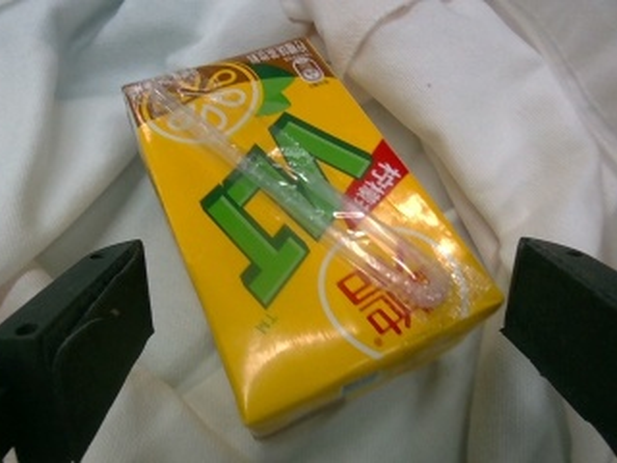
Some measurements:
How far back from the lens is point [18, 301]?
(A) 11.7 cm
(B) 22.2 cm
A
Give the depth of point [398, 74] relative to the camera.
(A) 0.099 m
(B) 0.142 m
B
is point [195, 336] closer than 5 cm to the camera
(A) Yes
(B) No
B
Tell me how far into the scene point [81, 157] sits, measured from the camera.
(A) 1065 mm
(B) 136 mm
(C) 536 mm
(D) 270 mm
B
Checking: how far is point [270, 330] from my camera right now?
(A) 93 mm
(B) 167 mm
A
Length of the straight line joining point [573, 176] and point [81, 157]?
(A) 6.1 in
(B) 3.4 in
A
